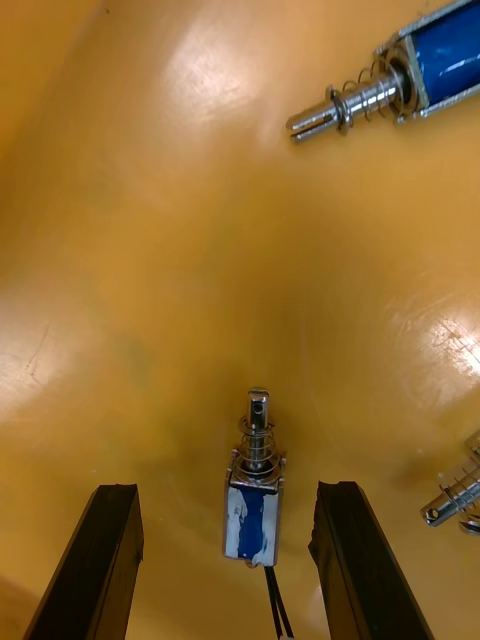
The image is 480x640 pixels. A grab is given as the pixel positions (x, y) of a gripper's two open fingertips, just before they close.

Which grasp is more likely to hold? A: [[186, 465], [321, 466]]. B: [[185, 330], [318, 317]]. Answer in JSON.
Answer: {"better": "A", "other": "misses"}

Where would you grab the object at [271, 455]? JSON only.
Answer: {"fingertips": [[186, 463], [320, 468]]}

